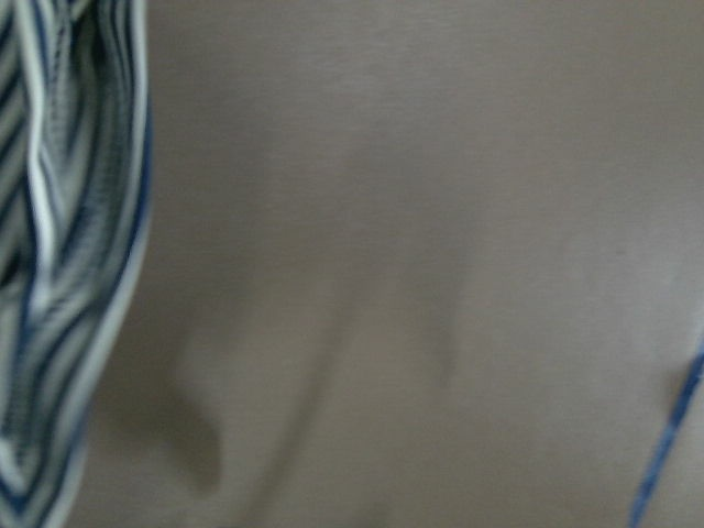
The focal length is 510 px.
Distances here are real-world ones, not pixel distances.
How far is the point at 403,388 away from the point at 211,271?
0.081 m

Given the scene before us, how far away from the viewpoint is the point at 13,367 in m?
0.135

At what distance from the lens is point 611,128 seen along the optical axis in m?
0.211

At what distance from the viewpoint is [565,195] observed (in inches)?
8.12

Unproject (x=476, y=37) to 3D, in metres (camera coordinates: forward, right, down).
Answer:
(0.183, 0.044, -0.081)

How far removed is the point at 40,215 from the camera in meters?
0.135

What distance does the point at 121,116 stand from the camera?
141mm

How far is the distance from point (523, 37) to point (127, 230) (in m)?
0.155

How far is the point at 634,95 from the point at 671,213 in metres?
0.057

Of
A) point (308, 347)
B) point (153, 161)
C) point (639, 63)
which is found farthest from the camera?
point (639, 63)

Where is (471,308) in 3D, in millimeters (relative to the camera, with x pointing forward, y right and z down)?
(194, 45, 18)

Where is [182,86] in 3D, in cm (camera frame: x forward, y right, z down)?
(14.8, -5.0, -5.1)

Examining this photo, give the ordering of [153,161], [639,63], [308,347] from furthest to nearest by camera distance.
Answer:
[639,63]
[308,347]
[153,161]

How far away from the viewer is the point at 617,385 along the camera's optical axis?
0.228 m

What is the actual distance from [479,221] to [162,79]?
11.8 centimetres

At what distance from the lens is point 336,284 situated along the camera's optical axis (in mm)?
171

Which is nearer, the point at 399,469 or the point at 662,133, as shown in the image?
the point at 399,469

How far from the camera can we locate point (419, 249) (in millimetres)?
183

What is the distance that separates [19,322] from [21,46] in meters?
0.071

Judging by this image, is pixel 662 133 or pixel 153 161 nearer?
pixel 153 161

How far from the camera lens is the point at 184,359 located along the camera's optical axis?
154 millimetres

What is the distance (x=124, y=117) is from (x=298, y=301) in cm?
7.5
